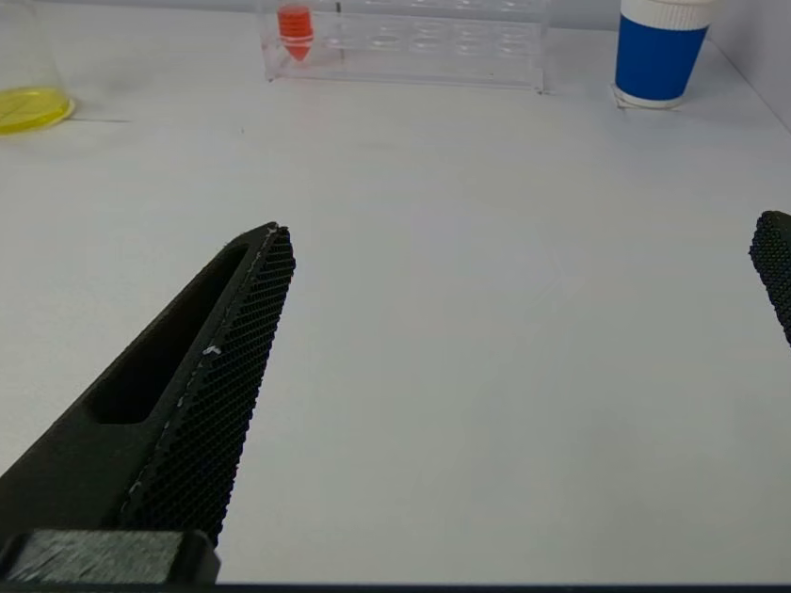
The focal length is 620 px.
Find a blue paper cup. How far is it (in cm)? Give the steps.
Position in the image: (665, 22)
Opposite edges: (619, 37), (701, 44)
Span in pixels = sqrt((701 - 619)^2 + (44 - 37)^2) = 82 px
Physical span: about 6.3 cm
Depth = focal length * physical span / span in pixels = 620 * 6.3 / 82 = 47.6 cm
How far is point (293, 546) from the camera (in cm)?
21.3
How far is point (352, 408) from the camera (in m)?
0.259
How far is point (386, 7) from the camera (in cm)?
66.4
